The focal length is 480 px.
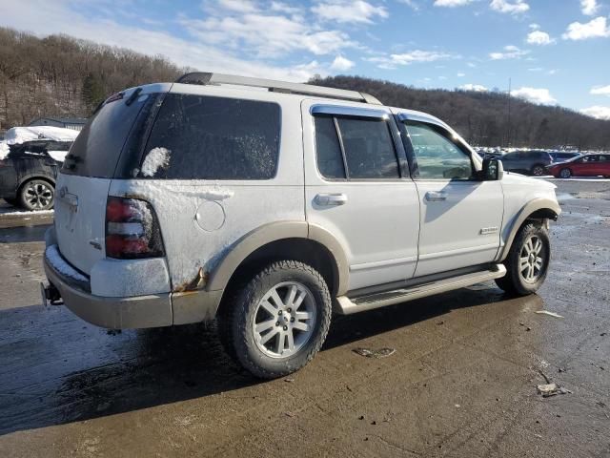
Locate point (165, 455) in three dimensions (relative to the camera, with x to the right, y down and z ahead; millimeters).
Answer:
(-716, 1161, 2484)

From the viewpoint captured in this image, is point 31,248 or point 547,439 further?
point 31,248

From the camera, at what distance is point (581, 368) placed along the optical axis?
353 cm

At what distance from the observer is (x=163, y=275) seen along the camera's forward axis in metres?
2.76

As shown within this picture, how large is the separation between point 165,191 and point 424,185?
2.16m

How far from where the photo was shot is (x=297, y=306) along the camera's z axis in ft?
10.8

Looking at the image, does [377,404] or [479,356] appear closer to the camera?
[377,404]

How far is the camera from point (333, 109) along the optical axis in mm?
3561

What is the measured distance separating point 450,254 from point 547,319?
1.22 metres

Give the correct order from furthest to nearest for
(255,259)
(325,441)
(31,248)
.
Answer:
1. (31,248)
2. (255,259)
3. (325,441)

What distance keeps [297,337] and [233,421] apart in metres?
0.77

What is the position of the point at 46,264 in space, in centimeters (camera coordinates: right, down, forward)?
(-186, 26, 349)

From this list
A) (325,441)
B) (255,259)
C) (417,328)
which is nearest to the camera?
(325,441)

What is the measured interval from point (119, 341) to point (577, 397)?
132 inches

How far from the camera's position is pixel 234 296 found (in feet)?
9.96

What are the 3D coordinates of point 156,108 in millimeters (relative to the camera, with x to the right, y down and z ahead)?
(-871, -708, 2846)

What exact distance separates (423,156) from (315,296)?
1.60 metres

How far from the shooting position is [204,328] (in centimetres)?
417

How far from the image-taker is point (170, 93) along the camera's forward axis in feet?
9.50

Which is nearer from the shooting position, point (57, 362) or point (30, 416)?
point (30, 416)

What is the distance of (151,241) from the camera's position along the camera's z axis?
2.72m

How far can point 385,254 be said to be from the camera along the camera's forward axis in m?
3.74

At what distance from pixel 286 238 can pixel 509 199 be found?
8.71 feet
